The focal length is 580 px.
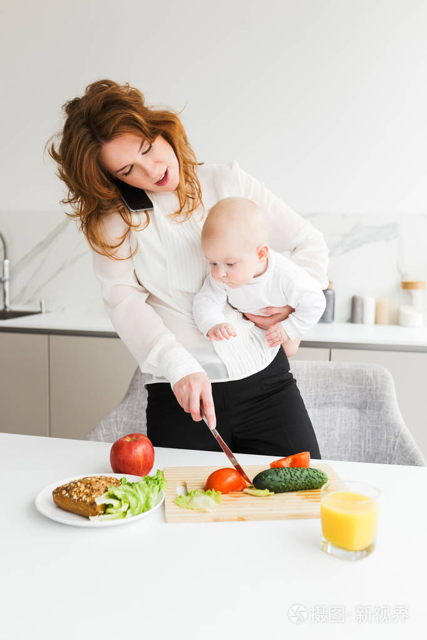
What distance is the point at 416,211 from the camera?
10.6ft

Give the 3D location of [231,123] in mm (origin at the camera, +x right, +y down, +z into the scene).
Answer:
(106, -1128, 3342)

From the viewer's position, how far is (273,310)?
156cm

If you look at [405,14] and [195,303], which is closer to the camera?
[195,303]

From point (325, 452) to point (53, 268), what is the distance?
2302 millimetres

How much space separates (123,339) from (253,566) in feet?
2.48

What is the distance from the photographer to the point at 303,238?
1.64 metres

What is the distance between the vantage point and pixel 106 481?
3.53 feet

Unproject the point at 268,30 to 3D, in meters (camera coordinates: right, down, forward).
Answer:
(0.30, -1.61, 3.23)

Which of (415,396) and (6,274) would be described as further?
(6,274)

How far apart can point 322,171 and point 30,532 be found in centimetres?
273

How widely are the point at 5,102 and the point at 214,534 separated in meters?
3.42

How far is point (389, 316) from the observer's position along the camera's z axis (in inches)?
129

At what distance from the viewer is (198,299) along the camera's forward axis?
148 centimetres

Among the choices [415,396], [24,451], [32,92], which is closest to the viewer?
[24,451]

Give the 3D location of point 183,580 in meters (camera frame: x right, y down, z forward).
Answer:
(-0.04, 0.39, 0.87)

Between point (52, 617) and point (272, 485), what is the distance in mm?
475

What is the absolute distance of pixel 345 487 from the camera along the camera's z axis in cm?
99

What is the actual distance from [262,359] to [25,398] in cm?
208

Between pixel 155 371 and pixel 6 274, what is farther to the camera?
pixel 6 274

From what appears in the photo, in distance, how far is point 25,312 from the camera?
3.61 m

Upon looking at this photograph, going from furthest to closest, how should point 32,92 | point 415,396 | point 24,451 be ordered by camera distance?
point 32,92 > point 415,396 > point 24,451

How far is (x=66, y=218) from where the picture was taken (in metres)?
3.62
